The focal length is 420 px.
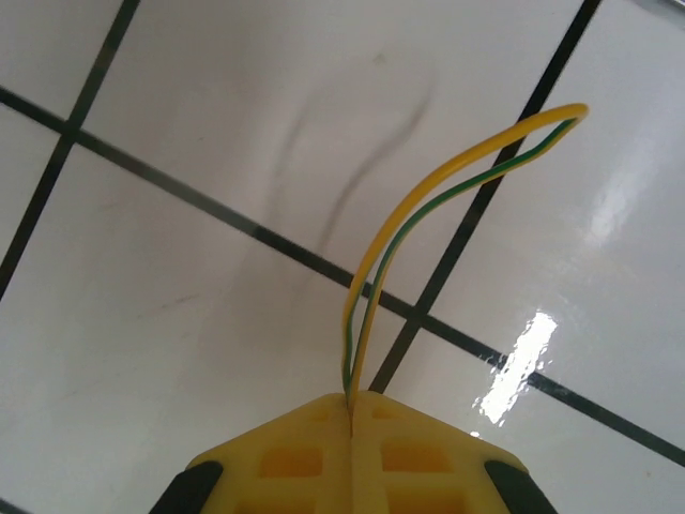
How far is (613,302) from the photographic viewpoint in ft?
0.351

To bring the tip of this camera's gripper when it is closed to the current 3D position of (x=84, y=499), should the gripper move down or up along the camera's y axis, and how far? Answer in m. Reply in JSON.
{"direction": "down", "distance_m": 0.031}

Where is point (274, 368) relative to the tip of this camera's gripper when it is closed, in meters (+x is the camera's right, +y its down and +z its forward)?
(-0.020, -0.006, 0.017)

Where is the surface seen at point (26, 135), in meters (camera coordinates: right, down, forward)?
(-0.081, -0.032, 0.108)

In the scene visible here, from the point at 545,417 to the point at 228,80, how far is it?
118 millimetres

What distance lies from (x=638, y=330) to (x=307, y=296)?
0.085 meters

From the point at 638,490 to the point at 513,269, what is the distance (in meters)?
0.068

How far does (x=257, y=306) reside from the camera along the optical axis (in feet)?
0.359

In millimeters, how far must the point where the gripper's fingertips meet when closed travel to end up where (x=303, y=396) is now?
22

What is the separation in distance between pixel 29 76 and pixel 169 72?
3.6 cm

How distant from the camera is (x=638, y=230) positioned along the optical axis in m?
0.105

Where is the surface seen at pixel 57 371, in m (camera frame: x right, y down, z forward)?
(-0.076, 0.029, 0.112)

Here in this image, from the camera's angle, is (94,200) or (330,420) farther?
(94,200)

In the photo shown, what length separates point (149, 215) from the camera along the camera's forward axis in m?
0.108

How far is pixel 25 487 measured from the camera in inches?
4.52

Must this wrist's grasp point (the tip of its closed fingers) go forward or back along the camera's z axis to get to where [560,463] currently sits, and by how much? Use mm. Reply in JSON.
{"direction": "forward", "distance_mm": 17}

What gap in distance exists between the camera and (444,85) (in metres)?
0.104

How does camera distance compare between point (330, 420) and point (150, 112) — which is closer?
point (330, 420)

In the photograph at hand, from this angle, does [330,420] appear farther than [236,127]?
No

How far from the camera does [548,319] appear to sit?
10.8cm

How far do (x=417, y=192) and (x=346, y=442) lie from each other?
0.062 metres

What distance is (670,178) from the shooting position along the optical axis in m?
0.104

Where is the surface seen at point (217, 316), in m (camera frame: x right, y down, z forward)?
(-0.032, 0.014, 0.110)

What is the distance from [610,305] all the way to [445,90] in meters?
0.069

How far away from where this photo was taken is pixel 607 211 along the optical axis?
105mm
